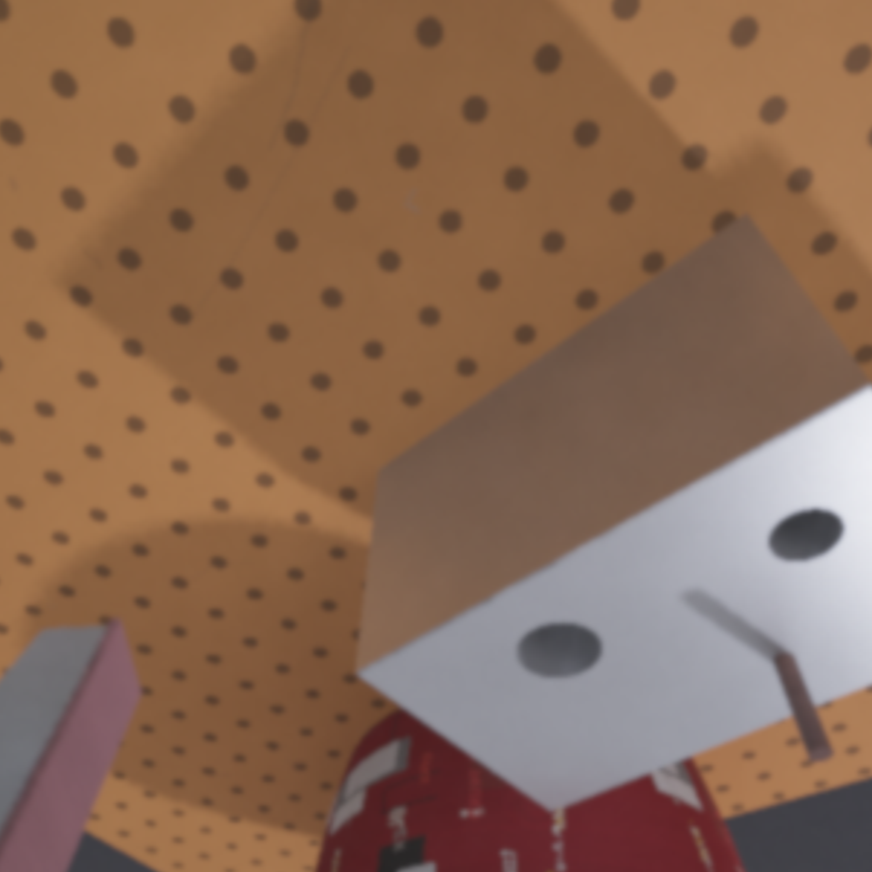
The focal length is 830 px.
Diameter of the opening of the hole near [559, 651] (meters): 0.017
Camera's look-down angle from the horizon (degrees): 55
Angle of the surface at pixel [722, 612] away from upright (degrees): 90
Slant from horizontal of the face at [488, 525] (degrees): 90
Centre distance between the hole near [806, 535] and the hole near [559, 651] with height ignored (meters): 0.050
